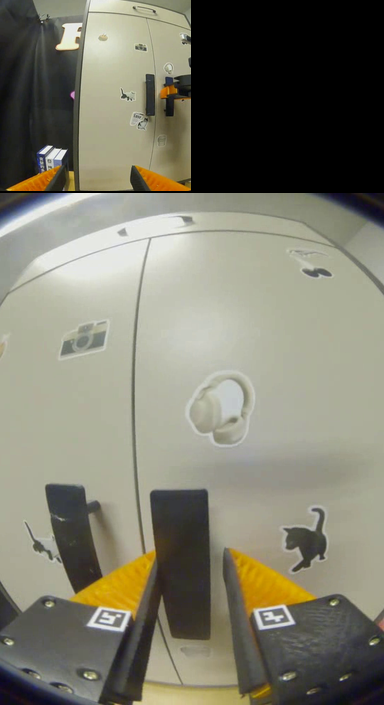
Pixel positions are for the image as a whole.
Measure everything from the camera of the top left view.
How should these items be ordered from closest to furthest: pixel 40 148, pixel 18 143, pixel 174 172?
pixel 174 172, pixel 18 143, pixel 40 148

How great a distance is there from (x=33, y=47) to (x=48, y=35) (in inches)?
6.29

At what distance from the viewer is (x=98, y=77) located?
413mm

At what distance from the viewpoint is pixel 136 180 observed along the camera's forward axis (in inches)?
4.16

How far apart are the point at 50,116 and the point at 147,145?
633 mm

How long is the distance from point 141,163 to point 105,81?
1.099 feet

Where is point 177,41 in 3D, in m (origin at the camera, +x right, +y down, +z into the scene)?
(0.333, -0.266, 0.439)

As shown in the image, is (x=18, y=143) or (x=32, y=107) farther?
(x=32, y=107)

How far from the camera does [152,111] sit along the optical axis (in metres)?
0.37

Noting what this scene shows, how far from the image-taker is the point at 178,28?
455 millimetres

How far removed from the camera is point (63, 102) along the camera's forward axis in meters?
0.83

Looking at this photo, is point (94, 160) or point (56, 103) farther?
point (56, 103)

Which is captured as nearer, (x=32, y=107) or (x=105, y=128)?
(x=105, y=128)

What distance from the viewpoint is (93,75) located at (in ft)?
1.36

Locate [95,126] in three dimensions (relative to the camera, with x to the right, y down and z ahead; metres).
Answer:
(0.000, 0.108, 0.395)

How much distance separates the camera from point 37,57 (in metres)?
0.87

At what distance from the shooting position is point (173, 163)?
1.235 ft

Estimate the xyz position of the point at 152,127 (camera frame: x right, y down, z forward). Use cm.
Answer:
(18.7, 11.5, 39.4)

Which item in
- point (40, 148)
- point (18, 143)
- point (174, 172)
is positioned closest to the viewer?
point (174, 172)

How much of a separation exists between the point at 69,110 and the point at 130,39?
59.2cm

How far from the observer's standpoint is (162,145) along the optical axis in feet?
1.27

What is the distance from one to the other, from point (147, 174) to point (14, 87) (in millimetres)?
746

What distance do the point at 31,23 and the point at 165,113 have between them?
0.98m
